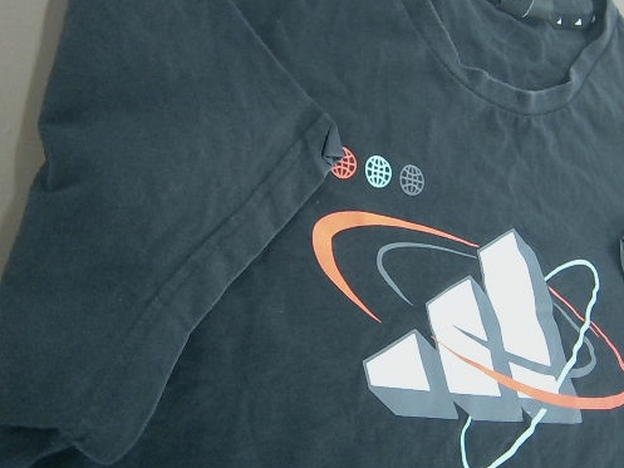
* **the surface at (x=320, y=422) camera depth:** 0.284m
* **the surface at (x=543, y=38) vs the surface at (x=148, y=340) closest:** the surface at (x=148, y=340)
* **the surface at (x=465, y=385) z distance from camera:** 0.333m
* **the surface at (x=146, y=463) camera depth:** 0.242m
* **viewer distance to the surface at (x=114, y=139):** 0.241m
